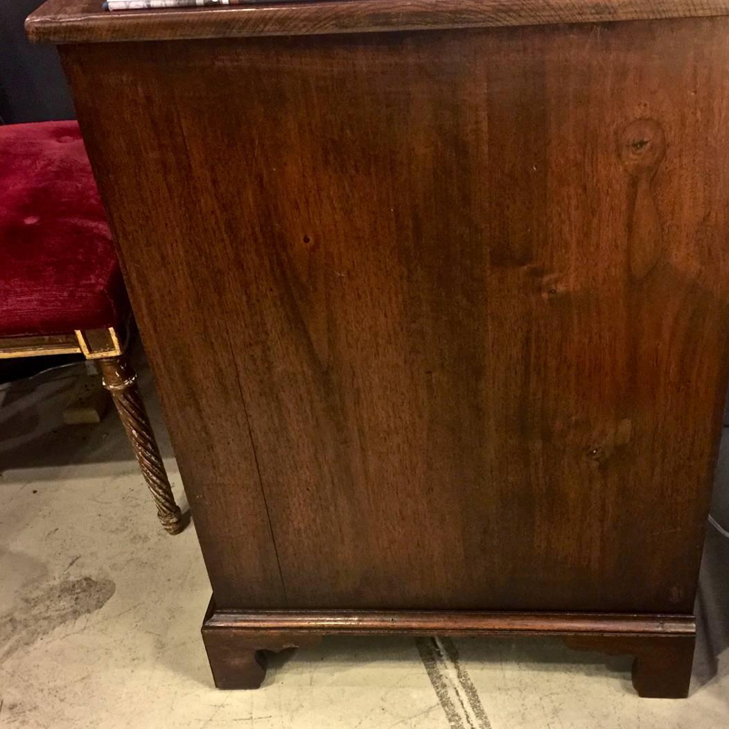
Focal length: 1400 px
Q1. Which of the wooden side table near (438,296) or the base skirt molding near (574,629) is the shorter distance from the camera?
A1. the wooden side table

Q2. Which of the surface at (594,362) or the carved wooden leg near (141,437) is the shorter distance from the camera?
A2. the surface at (594,362)

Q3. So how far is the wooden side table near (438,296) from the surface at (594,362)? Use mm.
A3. 169 mm

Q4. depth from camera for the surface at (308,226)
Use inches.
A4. 51.5 in

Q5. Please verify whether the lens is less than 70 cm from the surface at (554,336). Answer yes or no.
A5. no

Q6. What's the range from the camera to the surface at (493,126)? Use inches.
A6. 48.9 in

